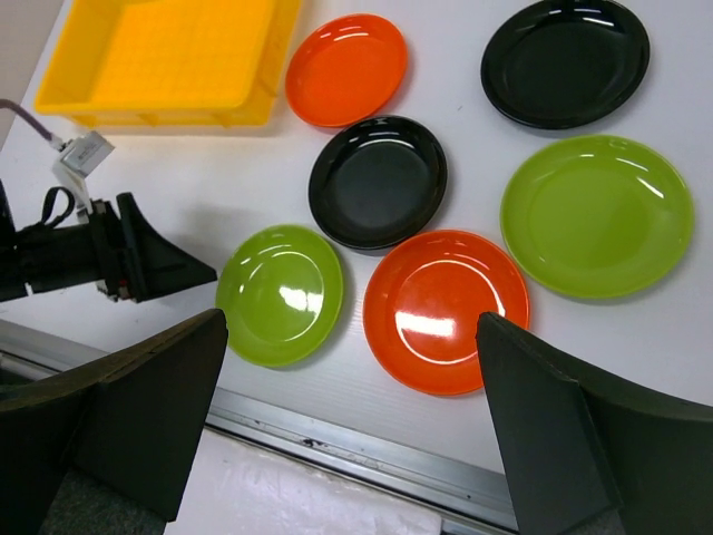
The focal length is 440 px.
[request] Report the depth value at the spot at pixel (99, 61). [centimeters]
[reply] Approximately 67.4 cm.
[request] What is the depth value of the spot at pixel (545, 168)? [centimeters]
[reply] Approximately 40.9 cm.
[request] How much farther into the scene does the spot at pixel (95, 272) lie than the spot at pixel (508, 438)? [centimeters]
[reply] Approximately 27.9 cm.
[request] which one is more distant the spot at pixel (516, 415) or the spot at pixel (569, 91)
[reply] The spot at pixel (569, 91).
